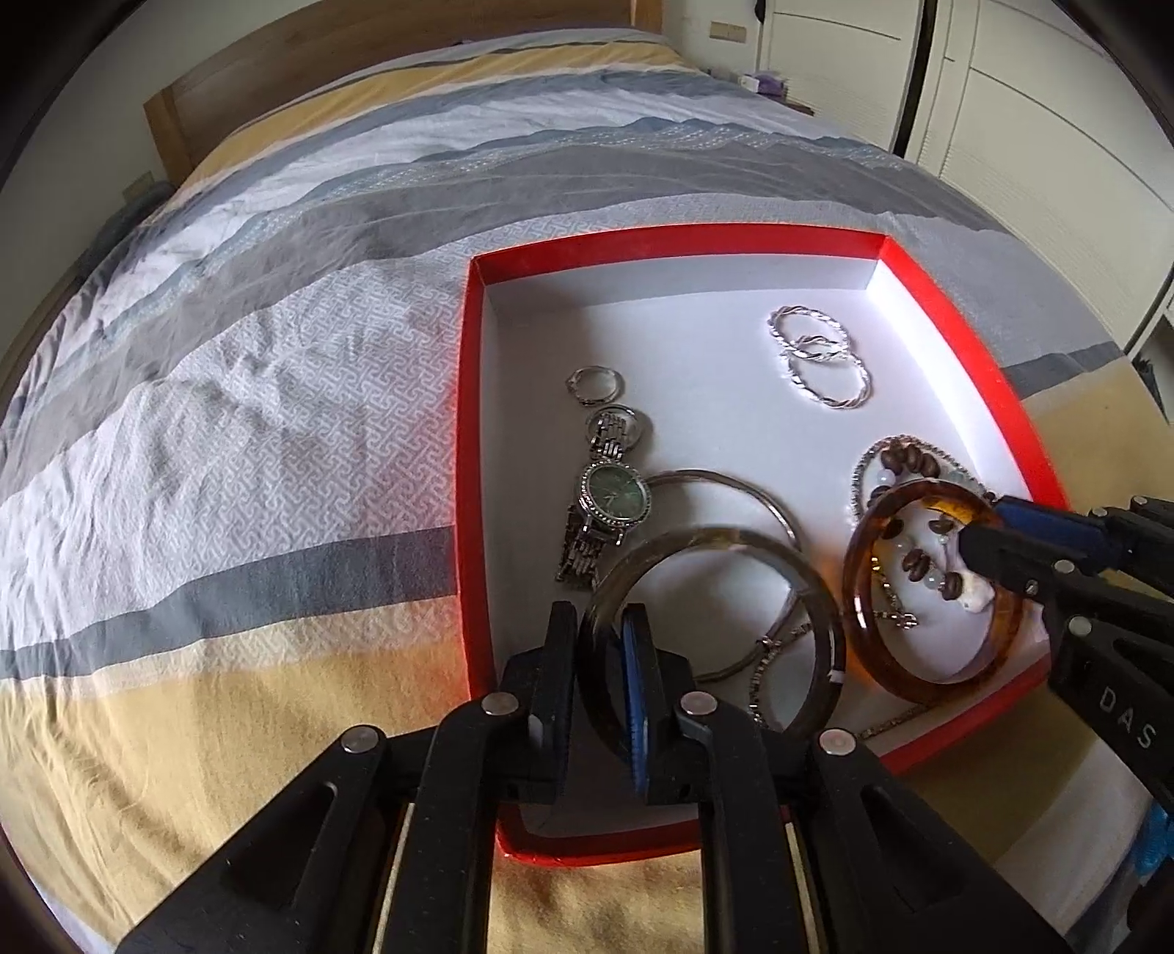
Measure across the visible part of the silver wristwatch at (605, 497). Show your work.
True size ≈ 2.2 cm
Endpoints: (577, 491), (649, 507)
Size in the image = √((649 - 577)² + (507 - 491)²) = 74 px
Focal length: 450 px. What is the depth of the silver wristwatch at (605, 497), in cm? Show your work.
Depth = focal length × true size / size in the image = 450 × 2.2 / 74 = 13.4 cm
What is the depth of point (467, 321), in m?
0.14
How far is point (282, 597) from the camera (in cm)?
11.9
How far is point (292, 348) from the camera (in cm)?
18.5
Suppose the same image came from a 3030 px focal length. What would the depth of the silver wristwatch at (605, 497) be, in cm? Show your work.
Depth = focal length × true size / size in the image = 3030 × 2.2 / 74 = 90.1 cm
